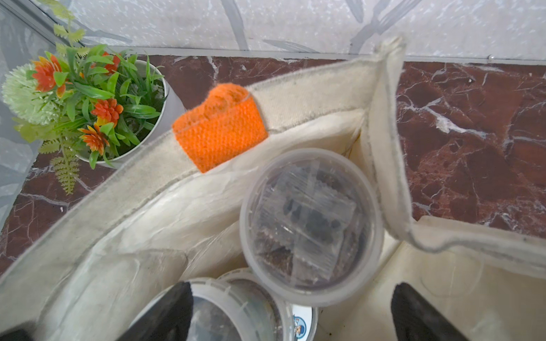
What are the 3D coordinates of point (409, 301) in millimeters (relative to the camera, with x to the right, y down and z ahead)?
(47, 42, 80)

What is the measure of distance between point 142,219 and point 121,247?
28 millimetres

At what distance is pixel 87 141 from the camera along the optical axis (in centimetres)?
26.0

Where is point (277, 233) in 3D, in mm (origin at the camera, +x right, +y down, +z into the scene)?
(3, 28, 115)

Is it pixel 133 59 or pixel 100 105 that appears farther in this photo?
pixel 133 59

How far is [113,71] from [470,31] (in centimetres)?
46.1

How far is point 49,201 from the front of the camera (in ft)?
1.374

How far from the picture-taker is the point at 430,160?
0.306m

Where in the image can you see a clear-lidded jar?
(312,226)

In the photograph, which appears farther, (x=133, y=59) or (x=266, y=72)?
(x=266, y=72)

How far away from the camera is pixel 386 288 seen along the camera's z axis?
0.254 m

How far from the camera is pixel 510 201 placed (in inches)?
10.75

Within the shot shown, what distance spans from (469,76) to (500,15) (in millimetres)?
77

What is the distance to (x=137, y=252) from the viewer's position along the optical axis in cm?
16.2

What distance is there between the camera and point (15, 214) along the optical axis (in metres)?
0.426

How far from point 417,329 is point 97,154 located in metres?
0.315

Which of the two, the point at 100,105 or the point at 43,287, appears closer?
the point at 43,287

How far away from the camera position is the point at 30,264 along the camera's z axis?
118mm
